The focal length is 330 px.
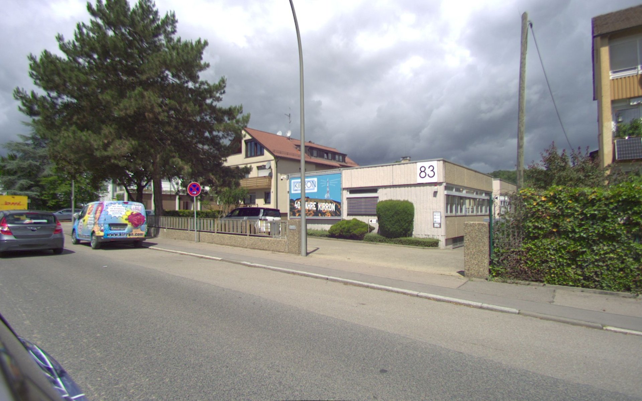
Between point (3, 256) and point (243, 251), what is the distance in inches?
263

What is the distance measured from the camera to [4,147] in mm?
40110

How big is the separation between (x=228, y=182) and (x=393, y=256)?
36.6ft

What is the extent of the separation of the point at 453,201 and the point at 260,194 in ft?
63.9

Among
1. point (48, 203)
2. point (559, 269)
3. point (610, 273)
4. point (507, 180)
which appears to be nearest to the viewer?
point (610, 273)

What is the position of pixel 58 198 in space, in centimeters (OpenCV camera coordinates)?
(-3220, -8, 4171)

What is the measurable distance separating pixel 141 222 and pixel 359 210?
532 inches

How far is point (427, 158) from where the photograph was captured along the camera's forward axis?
1952cm

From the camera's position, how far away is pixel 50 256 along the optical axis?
10.4 m

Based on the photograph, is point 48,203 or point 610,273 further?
point 48,203

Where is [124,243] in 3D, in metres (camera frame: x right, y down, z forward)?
(-7.77, 1.72, 13.54)

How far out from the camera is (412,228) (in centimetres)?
1958

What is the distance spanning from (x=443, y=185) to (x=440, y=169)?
36.6 inches

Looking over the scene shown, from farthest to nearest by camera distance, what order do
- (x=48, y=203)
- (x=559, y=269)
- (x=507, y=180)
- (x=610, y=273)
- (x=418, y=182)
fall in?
(x=48, y=203) > (x=507, y=180) > (x=418, y=182) > (x=559, y=269) > (x=610, y=273)

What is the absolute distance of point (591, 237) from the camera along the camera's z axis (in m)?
6.23

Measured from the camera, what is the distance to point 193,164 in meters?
18.8

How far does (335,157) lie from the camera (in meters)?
42.5

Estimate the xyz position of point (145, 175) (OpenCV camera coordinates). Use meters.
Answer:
(-11.90, -1.59, 23.26)

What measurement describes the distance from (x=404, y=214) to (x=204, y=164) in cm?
1198

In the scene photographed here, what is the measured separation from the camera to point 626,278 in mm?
5848

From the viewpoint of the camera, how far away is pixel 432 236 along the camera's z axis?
19.4 m

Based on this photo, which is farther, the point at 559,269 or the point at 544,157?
the point at 544,157

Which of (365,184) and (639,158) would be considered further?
(365,184)
